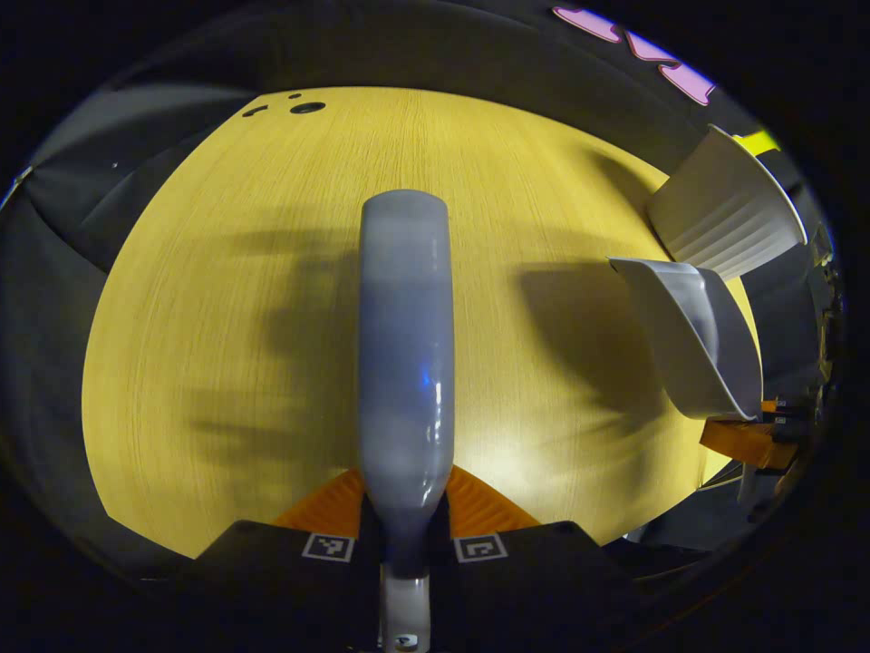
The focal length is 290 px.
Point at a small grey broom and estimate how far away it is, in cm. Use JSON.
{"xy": [406, 344], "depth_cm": 10.7}
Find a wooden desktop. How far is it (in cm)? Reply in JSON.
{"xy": [227, 300], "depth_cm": 16.4}
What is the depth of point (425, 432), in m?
0.10
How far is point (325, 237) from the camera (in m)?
0.18
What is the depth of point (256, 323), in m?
0.16
